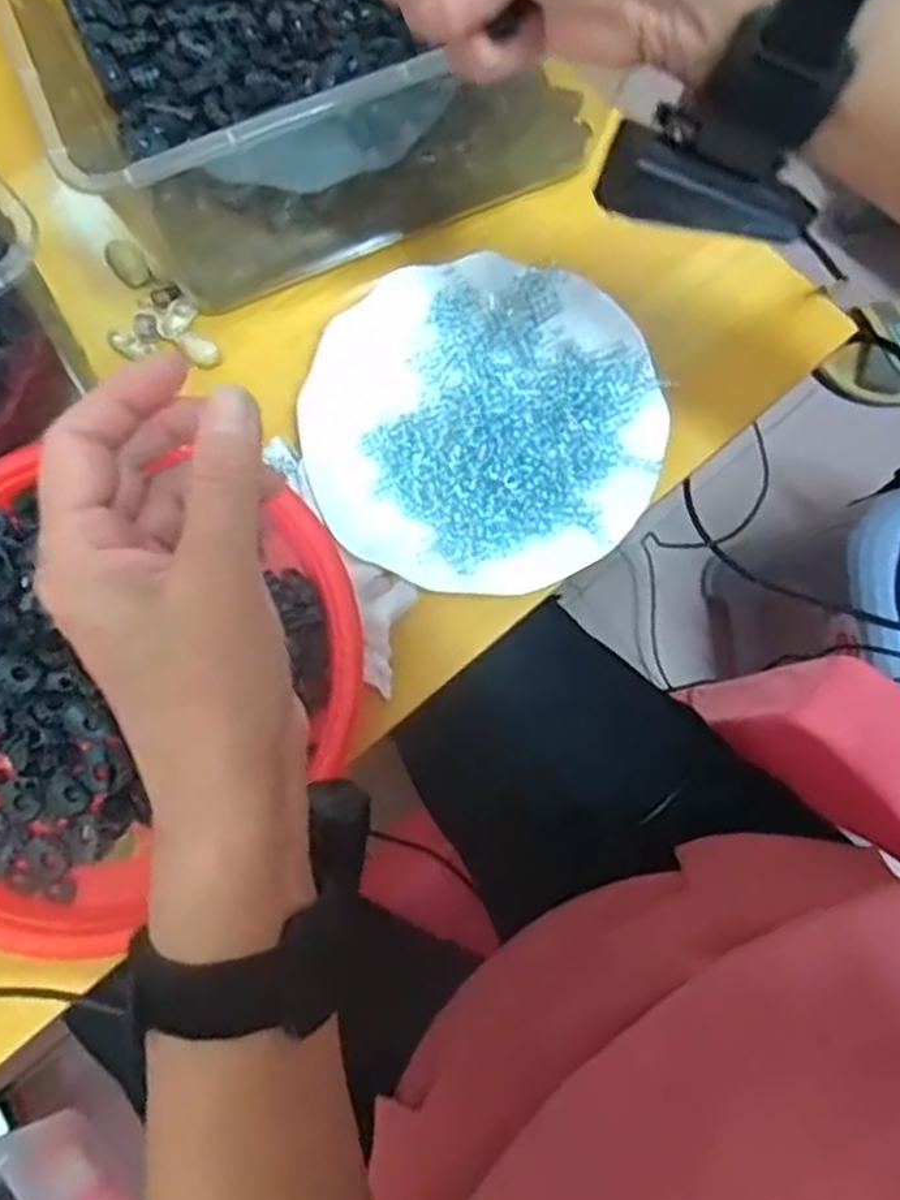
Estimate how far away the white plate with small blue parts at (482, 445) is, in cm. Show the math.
Opposite edges: (296, 421), (669, 421)
Actual size ≈ 19.6 cm
Size in pixels = 669 - 296 = 373 px
Focal length ≈ 880 px
Distance from the camera = focal length · actual size / size in pixels = 880 · 19.6 / 373 = 46.2 cm
